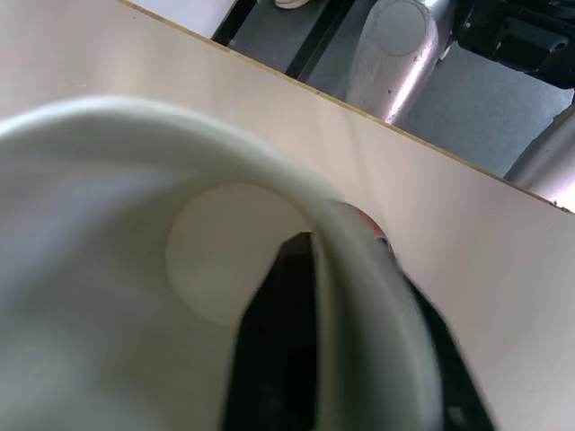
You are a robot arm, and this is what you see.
**What's the depth to the point at 517,39? Answer in a sentence.**
The point at 517,39 lies at roughly 32.9 cm from the camera.

**Distance to the point at 228,14 exceeds distance to the point at 339,121 by how much? Answer in a sentence.**
Along the optical axis, the point at 228,14 is offset behind the point at 339,121 by 75.6 cm.

**Tell me the distance from the viewpoint to the point at 499,265. Answer in a sentence.**
The camera sees the point at 499,265 at a depth of 23.2 cm.

**Which one is farther, camera-wise: the point at 497,46 or the point at 363,126? Answer in a sentence.**
Of the point at 497,46 and the point at 363,126, the more remote from the camera is the point at 497,46.

**Guess how far the point at 440,182 is from the lens. Answer in a sentence.**
The distance between the lens and the point at 440,182 is 24.6 cm.

